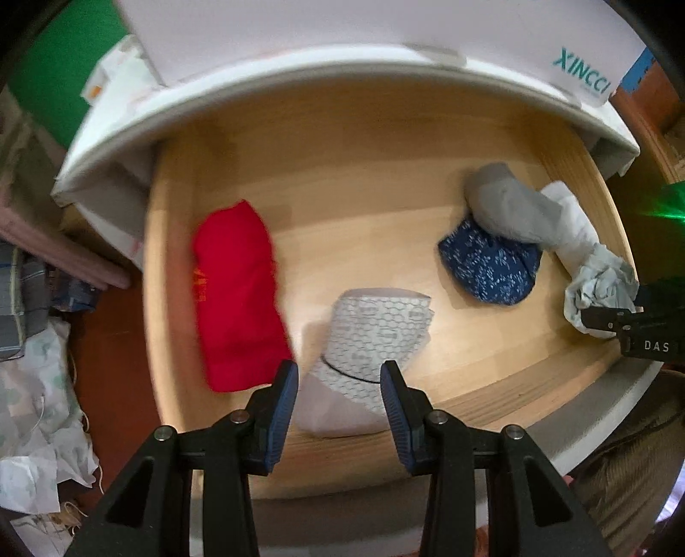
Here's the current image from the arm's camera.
how far away is the point at x=477, y=354 from the camera in this shot
A rough figure will do. Reply in plain English.

About 19 cm from the camera.

Between the point at x=211, y=141 and the point at x=397, y=133, how far is it? A rough figure will do. Reply in plain English.

My estimate is 19 cm.

please estimate depth for the point at x=480, y=412
A rough figure will do. Reply in plain English.

The point at x=480, y=412 sits about 15 cm away.

